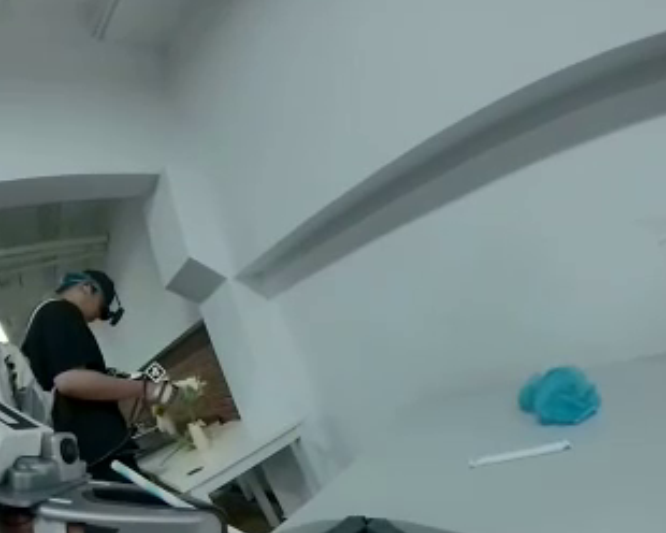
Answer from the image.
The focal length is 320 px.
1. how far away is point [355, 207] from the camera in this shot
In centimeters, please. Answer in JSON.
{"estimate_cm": 123.3}
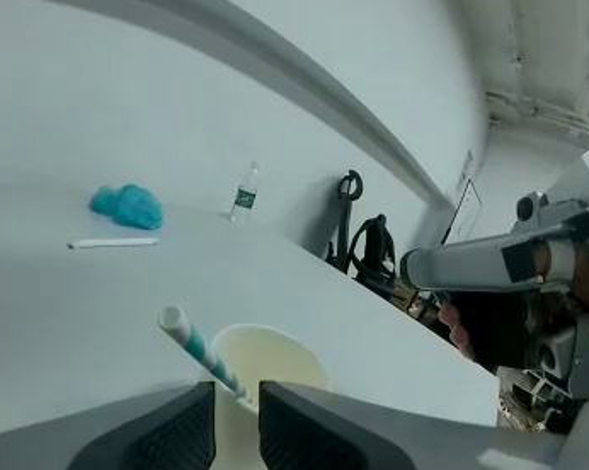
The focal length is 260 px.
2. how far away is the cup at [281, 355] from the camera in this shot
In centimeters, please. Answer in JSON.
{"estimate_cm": 17.7}
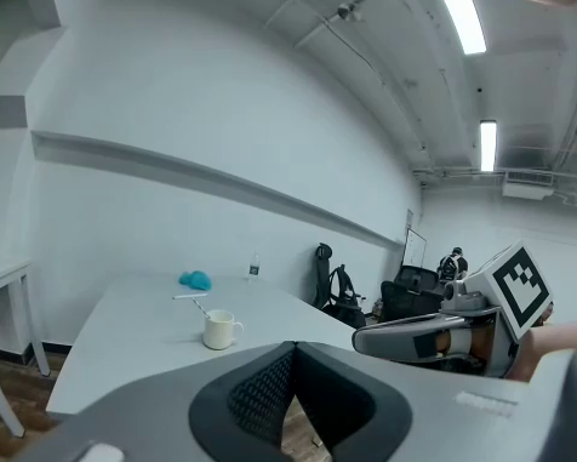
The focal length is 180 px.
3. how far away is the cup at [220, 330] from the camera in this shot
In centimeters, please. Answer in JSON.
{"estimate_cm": 44.2}
